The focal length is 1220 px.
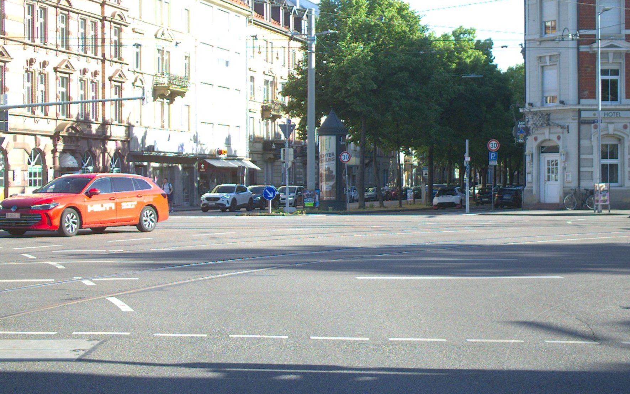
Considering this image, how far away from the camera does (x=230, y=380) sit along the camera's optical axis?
28.7 ft

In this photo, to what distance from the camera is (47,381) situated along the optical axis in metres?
8.47

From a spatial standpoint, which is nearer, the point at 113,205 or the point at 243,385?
the point at 243,385

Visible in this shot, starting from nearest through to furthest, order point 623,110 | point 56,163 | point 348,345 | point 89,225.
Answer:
1. point 348,345
2. point 89,225
3. point 623,110
4. point 56,163

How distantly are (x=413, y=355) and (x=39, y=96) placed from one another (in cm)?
5771

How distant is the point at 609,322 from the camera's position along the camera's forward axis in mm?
12516

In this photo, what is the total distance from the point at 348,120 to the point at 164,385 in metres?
57.0

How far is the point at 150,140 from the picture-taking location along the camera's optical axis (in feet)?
255

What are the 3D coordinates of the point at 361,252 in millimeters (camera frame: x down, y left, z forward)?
(1000, -836, 21933)

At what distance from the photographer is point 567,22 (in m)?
58.1

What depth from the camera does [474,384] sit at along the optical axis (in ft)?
28.7

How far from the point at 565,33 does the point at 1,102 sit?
2803 centimetres

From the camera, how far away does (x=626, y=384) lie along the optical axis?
351 inches

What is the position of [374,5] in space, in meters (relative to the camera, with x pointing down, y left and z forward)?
(-10.60, -3.33, 68.12)

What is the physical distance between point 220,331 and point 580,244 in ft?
47.9

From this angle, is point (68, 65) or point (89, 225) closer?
point (89, 225)

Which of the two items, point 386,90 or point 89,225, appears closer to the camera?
point 89,225

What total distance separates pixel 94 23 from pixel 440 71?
2039 cm

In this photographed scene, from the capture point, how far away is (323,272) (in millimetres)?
17725

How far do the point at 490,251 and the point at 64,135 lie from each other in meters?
48.3

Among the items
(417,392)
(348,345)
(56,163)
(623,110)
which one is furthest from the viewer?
(56,163)

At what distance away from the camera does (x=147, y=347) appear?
10117mm

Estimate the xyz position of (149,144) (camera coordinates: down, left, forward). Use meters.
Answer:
(-3.34, 10.54, 77.60)
